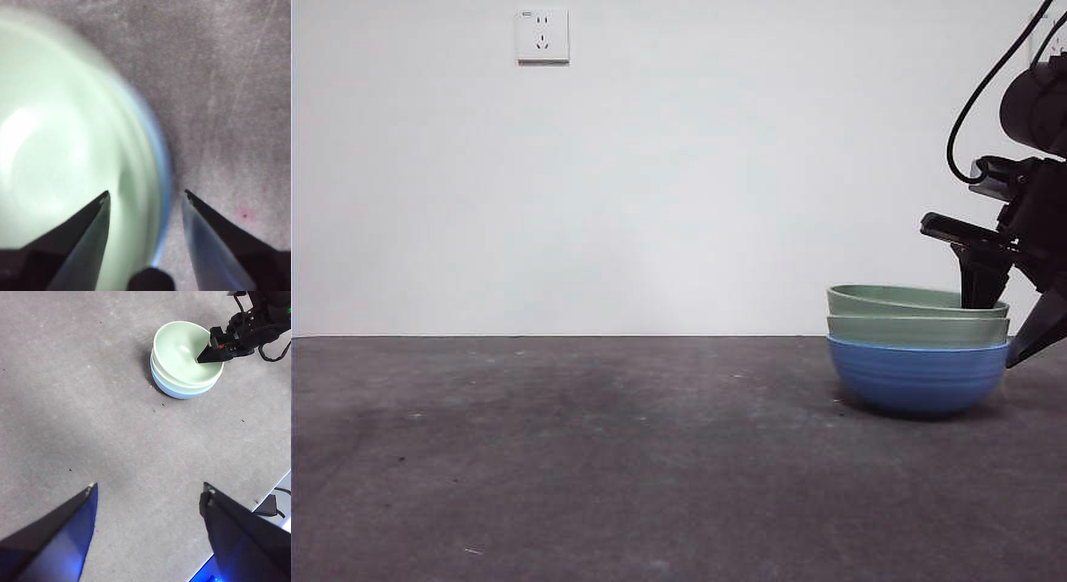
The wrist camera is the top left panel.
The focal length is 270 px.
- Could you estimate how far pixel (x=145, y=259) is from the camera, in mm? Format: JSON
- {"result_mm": 172}
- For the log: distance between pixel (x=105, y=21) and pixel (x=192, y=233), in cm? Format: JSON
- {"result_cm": 15.9}
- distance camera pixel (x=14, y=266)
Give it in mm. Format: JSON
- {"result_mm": 54}
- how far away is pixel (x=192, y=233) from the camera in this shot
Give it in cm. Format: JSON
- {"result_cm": 9.0}
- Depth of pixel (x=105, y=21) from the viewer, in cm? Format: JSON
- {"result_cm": 19.0}
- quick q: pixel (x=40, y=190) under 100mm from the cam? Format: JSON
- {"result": false}
